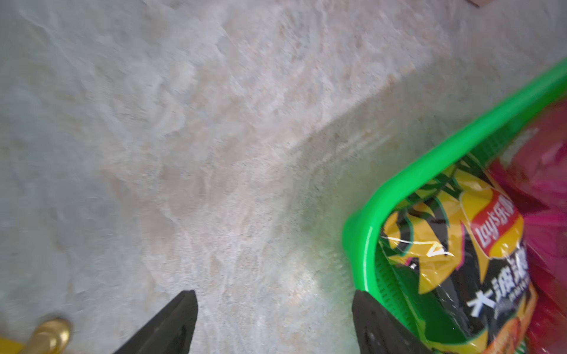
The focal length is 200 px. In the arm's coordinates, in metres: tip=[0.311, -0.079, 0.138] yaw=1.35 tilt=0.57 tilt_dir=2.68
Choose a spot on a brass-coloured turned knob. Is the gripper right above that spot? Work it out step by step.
Brass-coloured turned knob: pixel (50, 338)
Spot straight below the gripper: (259, 241)
Error right in the image ≈ -0.187 m
Error up in the image ≈ -0.072 m
Image right, in the arm's axes = (cos(yaw), sin(yaw)) = (cos(1.35), sin(1.35)) = (0.219, 0.976)
Image up, in the arm's axes = (-sin(yaw), cos(yaw)) = (-0.976, 0.219)
Move = error right × image right + error up × image up = -0.187 × (0.219, 0.976) + (-0.072) × (-0.976, 0.219) = (0.029, -0.198) m
Target = tip + move = (0.311, -0.079) + (0.029, -0.198) = (0.340, -0.277) m
Distance to move = √(0.029² + (-0.198)²) = 0.200 m
Lined up (within 0.02 m)? 0.200 ≥ 0.02, so no
